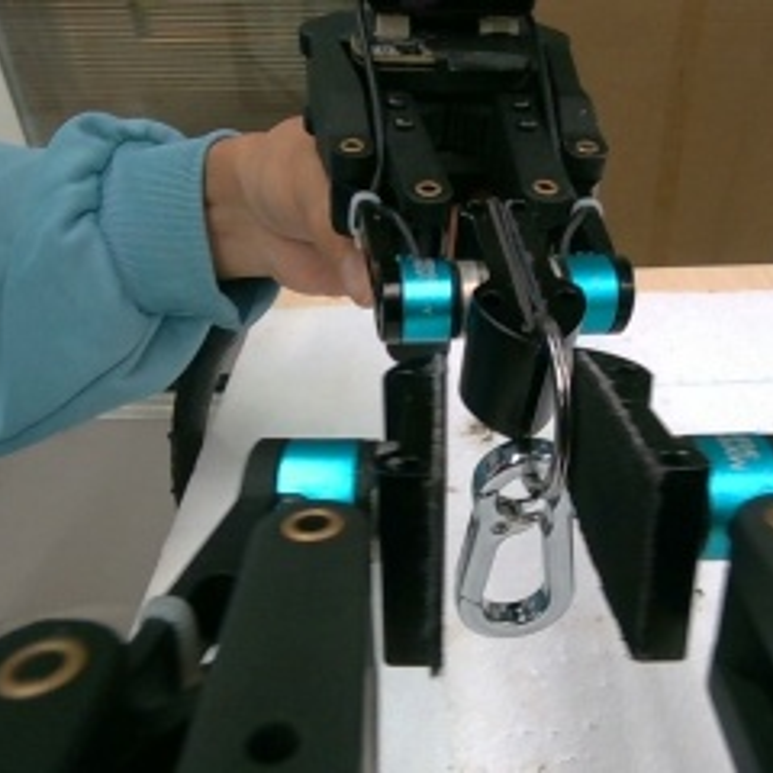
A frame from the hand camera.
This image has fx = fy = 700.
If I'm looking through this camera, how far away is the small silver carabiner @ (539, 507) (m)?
0.118 m.
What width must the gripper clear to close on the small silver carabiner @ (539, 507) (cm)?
1.9 cm.
